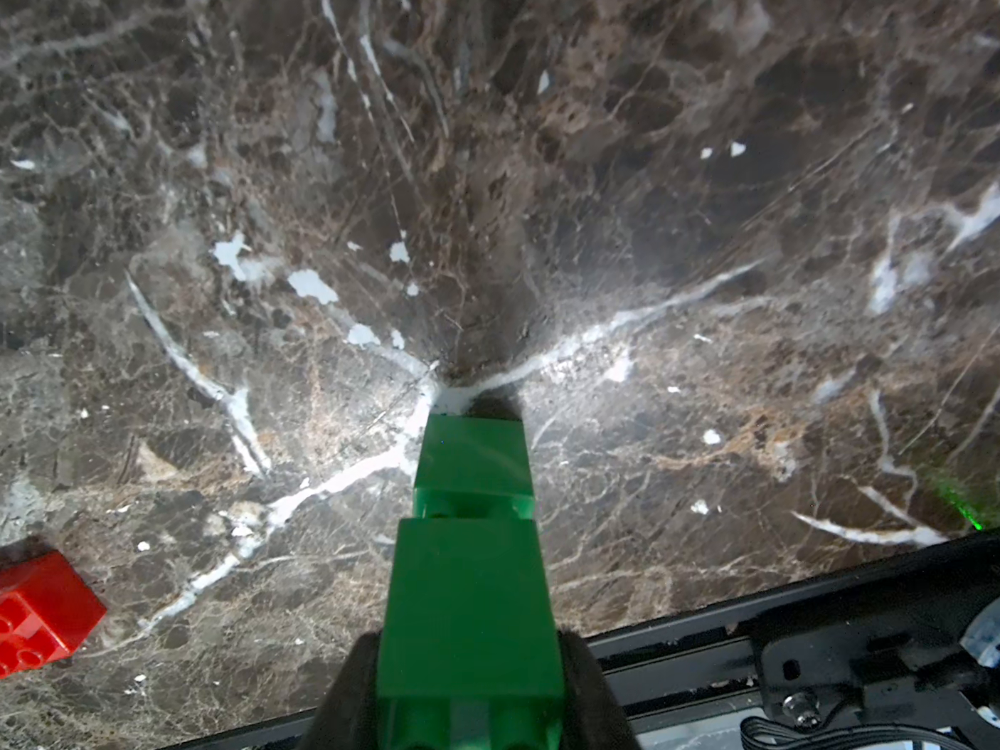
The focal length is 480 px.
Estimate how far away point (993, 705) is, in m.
0.175
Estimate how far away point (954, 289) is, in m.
0.139
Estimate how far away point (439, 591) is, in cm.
9.0
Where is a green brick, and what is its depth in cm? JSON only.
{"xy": [471, 671], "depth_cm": 7.7}
